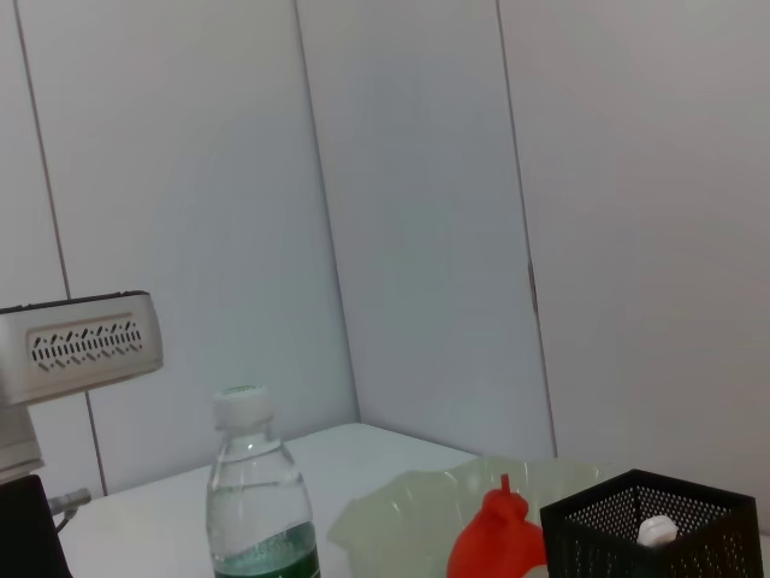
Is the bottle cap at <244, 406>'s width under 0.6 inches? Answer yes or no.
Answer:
No
